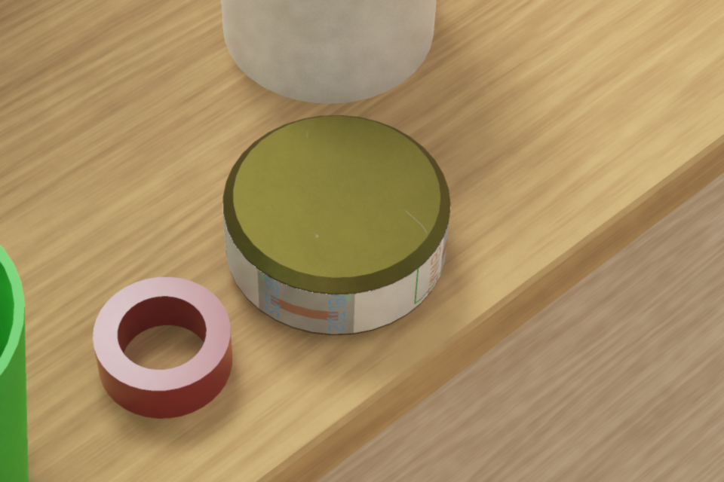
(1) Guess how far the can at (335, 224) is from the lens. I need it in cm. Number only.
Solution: 60.6
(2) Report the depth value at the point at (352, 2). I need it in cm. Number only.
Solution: 64.3
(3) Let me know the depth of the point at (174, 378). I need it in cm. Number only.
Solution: 58.3
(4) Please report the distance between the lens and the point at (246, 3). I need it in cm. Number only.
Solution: 66.1
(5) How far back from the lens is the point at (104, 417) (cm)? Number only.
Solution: 59.4
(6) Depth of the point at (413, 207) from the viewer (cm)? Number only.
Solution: 61.1
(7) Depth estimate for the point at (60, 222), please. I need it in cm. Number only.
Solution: 64.7
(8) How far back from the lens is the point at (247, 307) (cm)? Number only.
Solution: 62.5
